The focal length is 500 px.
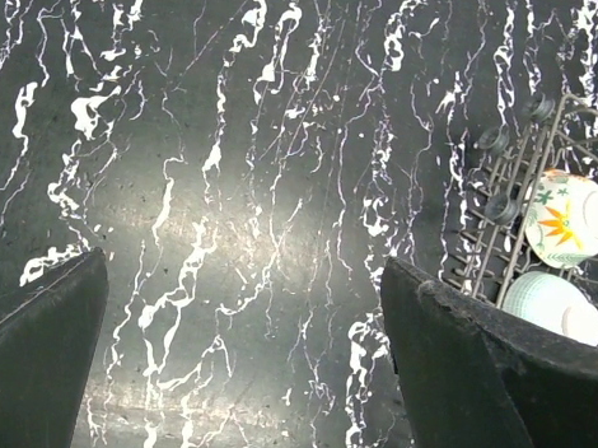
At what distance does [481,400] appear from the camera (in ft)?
0.295

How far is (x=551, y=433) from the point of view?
0.231 ft

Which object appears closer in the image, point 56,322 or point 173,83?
point 56,322

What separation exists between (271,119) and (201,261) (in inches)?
6.37

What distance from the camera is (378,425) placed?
53.5 cm

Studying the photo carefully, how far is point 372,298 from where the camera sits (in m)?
0.542

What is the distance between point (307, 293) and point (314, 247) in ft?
0.154

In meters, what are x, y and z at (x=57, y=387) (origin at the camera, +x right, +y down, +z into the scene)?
(-0.054, 0.037, 0.108)

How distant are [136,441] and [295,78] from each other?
15.09 inches

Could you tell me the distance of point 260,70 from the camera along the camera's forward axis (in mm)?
507

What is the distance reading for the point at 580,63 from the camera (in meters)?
0.694

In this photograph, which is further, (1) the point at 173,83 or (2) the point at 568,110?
(2) the point at 568,110

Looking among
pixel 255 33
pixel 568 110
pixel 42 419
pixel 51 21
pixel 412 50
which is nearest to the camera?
pixel 42 419

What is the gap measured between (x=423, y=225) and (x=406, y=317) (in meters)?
0.459

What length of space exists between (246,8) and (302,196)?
0.671ft

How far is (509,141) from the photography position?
2.080 feet

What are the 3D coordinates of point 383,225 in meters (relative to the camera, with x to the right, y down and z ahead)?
(0.090, 0.001, 0.553)

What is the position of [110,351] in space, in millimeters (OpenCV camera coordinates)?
(-167, 114, 432)

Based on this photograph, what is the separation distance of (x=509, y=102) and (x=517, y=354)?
62.6 cm

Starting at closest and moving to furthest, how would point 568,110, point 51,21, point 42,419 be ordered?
point 42,419, point 51,21, point 568,110

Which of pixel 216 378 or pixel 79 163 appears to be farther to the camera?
pixel 216 378

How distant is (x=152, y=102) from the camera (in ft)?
1.509

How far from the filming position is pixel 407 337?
12.8 cm
